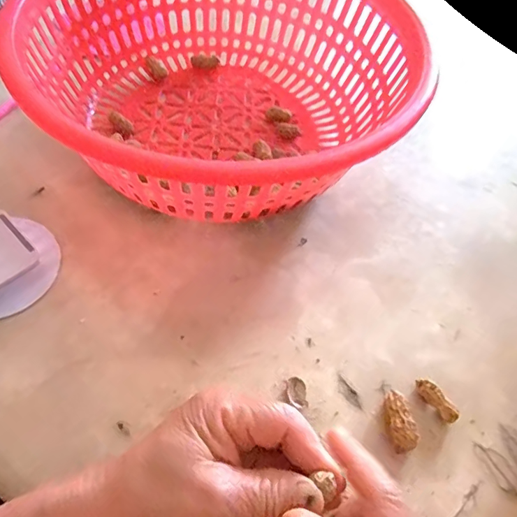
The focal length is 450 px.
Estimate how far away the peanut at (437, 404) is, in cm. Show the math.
Endpoints: (416, 380), (456, 421)
Real span ~ 4.0 cm
Span in pixels = sqrt((456 - 416)**2 + (421 - 380)**2) = 57 px
Distance from the camera = focal length * real span / span in pixels = 450 * 4.0 / 57 = 31.6 cm
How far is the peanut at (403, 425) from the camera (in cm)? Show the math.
Endpoints: (386, 391), (411, 451)
Real span ~ 4.4 cm
Span in pixels = sqrt((411 - 386)**2 + (451 - 391)**2) = 65 px
Distance from the camera = focal length * real span / span in pixels = 450 * 4.4 / 65 = 30.5 cm
